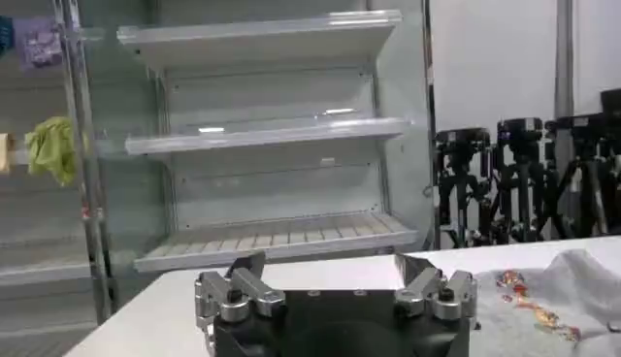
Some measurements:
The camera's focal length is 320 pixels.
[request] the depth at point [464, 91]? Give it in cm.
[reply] 165.7 centimetres, roughly.
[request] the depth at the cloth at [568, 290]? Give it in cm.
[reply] 36.6 centimetres, roughly.
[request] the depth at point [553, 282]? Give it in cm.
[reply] 37.6 centimetres, roughly.
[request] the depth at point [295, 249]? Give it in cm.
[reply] 102.4 centimetres, roughly.
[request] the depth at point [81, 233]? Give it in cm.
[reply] 133.1 centimetres, roughly.
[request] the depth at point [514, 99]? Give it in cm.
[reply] 169.4 centimetres, roughly.
